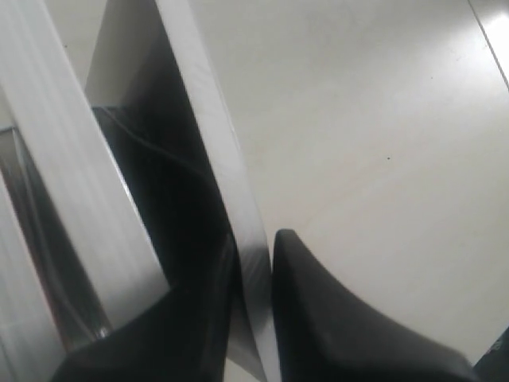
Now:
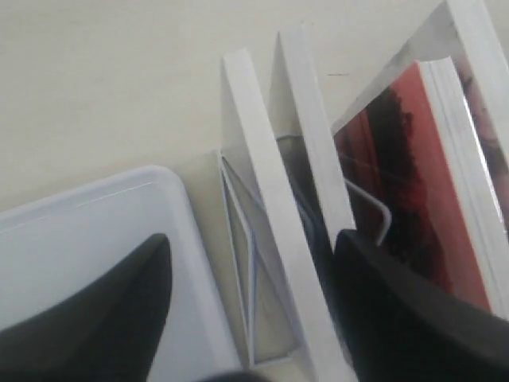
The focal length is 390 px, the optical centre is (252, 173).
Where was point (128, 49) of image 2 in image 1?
out of view
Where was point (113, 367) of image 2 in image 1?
on the gripper
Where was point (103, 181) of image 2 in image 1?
out of view
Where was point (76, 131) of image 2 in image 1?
out of view
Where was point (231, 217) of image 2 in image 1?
out of view
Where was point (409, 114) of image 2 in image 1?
out of view
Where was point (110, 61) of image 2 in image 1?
out of view
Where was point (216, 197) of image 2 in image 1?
out of view
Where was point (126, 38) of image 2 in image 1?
out of view
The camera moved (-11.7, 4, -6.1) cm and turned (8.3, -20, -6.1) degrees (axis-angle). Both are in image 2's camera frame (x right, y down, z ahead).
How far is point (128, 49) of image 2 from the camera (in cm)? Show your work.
Match in image 1: out of view, so can't triangulate
Depth ≈ 39.2 cm
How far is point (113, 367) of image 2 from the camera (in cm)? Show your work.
Match in image 1: it moves with the camera, so can't triangulate
Depth ≈ 7.2 cm
